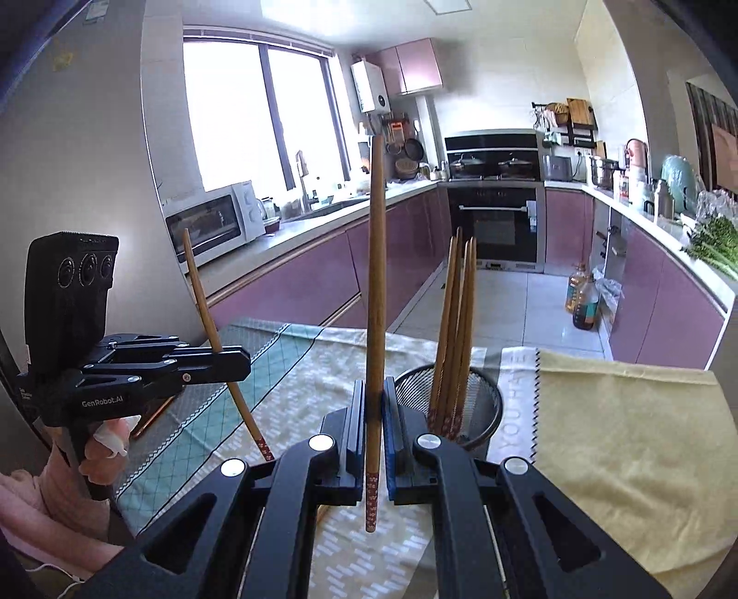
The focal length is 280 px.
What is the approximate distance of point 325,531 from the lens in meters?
0.196

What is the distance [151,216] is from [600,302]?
2.009 m

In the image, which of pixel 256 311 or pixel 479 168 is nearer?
pixel 256 311

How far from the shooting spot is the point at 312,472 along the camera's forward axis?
0.224 ft

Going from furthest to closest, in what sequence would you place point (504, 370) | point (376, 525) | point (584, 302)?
point (584, 302) → point (504, 370) → point (376, 525)

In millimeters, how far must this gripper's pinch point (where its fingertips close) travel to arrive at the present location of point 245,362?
79

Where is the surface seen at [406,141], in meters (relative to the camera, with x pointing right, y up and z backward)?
(0.352, 1.756, -2.395)

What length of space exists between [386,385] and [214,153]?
5.438 ft

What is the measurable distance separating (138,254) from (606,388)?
808mm

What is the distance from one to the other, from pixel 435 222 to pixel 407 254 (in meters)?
0.642

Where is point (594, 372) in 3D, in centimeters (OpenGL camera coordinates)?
(27.4, -6.6, -26.3)

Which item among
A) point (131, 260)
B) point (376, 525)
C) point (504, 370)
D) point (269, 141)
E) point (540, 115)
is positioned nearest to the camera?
point (376, 525)

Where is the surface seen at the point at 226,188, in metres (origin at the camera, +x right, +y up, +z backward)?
(-0.517, 0.469, -0.846)

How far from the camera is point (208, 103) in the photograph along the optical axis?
104.3 centimetres

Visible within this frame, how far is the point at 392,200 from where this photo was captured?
1.520 meters

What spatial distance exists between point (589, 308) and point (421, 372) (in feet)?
5.470

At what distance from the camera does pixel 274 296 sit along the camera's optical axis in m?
0.893

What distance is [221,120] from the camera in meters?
1.152

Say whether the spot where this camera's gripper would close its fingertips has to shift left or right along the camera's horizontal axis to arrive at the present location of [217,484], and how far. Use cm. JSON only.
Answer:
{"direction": "left", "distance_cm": 4.2}

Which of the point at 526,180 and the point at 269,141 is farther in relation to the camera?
the point at 526,180

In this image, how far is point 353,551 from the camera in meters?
0.176

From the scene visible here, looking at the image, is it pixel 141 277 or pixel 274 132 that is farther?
pixel 274 132

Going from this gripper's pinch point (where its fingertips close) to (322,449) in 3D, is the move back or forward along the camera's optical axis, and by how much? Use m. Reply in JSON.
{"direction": "back", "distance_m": 0.054}

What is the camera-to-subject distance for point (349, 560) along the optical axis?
6.65 inches

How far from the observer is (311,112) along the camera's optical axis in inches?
69.33

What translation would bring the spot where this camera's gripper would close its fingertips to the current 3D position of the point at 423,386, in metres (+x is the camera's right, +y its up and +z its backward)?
(0.043, -0.020, -0.100)

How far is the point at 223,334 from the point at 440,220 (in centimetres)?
215.1
